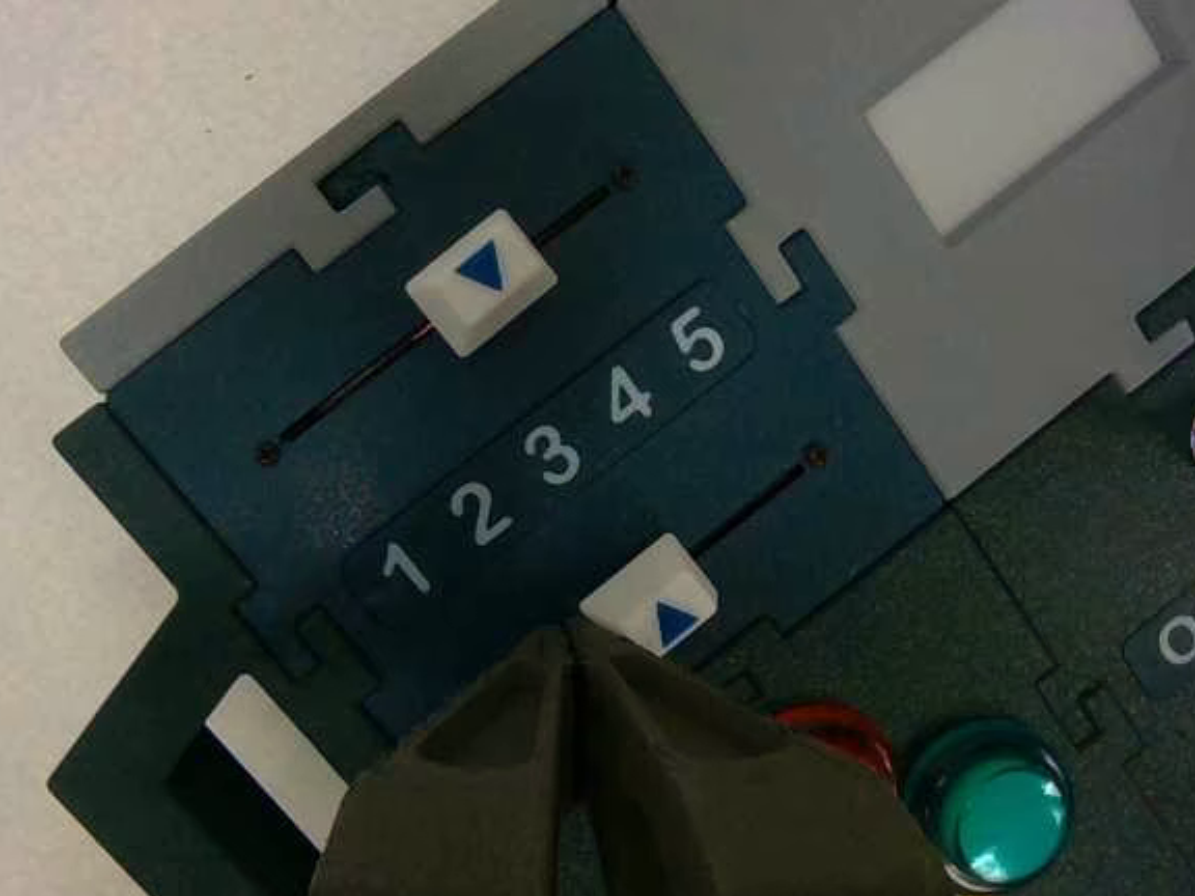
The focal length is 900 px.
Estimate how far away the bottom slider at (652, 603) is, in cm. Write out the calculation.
Actual span ~ 1.5 cm
Edges: (622, 566), (681, 639)
Span in the image = sqrt((681 - 622)**2 + (639 - 566)**2) = 94 px
Depth = focal length * actual span / span in the image = 900 * 1.5 / 94 = 14.4 cm
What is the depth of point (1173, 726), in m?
0.17
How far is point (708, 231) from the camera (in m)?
0.14
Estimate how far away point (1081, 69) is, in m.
0.15
